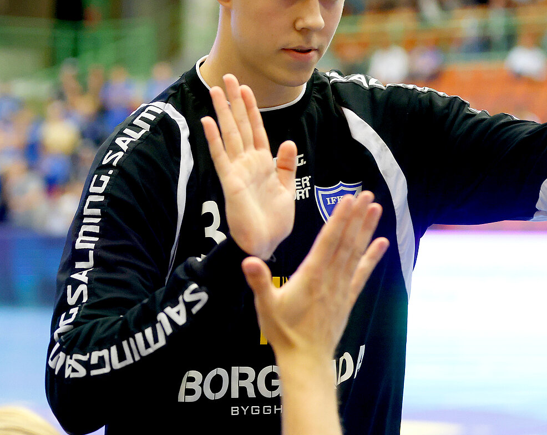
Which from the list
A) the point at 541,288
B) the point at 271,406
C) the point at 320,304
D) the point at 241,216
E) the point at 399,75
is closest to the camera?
the point at 320,304

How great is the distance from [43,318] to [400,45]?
28.9 ft

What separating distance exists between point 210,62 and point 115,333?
72cm

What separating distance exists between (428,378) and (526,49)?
8.80 m

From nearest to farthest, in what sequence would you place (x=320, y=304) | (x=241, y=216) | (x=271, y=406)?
(x=320, y=304) < (x=241, y=216) < (x=271, y=406)

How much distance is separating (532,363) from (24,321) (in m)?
6.02

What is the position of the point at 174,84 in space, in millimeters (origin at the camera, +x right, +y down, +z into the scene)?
(-217, -292, 2526)

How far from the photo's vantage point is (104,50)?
24.2 meters

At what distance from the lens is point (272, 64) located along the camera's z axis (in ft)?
7.57

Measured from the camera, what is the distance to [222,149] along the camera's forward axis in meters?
1.94

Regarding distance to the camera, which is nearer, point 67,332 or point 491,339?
point 67,332

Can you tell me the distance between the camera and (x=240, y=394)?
2224 mm

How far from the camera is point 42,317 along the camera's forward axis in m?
13.8

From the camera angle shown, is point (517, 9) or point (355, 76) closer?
point (355, 76)

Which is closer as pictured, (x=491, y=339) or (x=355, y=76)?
(x=355, y=76)

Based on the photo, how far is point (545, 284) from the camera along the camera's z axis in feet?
35.7

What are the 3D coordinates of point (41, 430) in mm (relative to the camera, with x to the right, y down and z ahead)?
(-325, 299, 1637)

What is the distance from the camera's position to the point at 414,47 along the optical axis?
19461 millimetres

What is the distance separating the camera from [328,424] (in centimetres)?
152

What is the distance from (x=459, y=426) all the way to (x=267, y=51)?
6184 millimetres

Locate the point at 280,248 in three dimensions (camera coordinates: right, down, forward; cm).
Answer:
(2, 6, 232)

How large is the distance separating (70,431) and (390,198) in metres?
0.82

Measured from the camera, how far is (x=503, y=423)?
826cm
